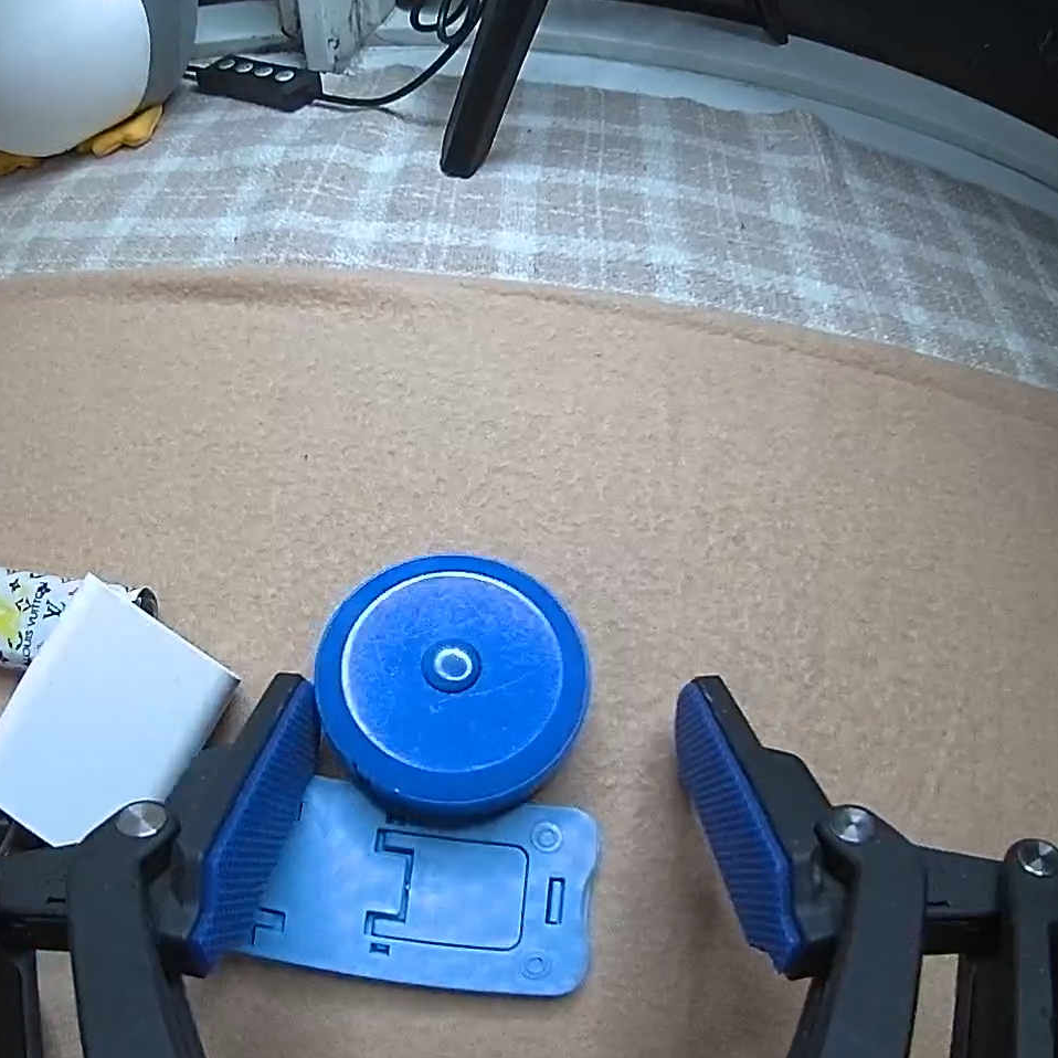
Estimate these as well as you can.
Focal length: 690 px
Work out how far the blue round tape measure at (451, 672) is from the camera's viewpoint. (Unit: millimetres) About 114 millimetres from the camera.
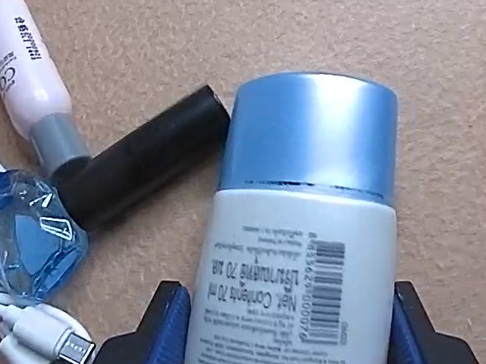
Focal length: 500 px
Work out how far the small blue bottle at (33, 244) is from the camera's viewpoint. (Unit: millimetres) About 126 millimetres from the camera.
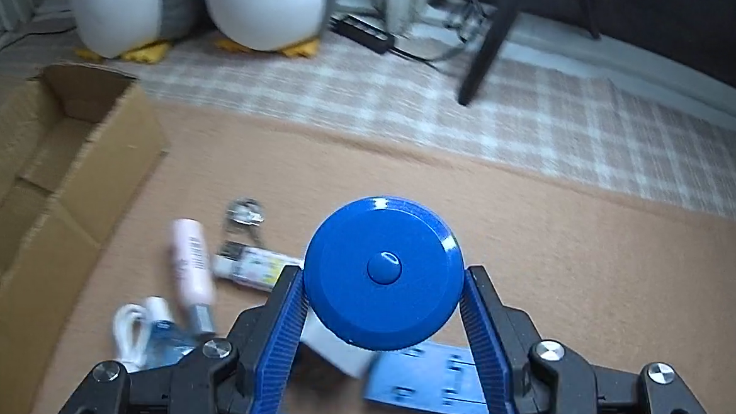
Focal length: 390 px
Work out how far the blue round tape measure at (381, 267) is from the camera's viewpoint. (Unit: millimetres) About 106 millimetres from the camera.
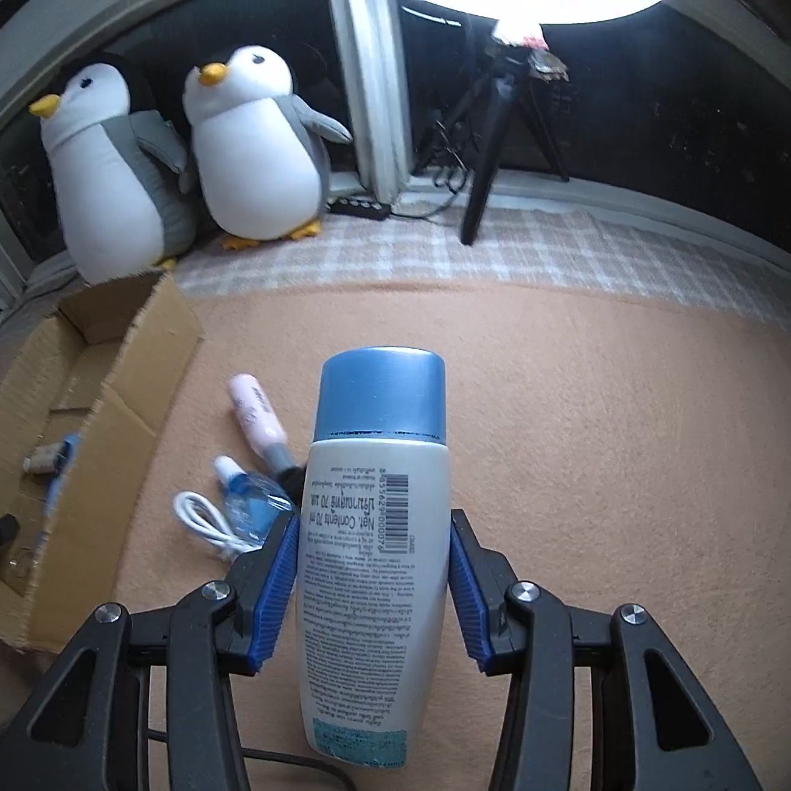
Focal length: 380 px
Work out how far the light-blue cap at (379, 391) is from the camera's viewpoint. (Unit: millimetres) About 105 millimetres from the camera.
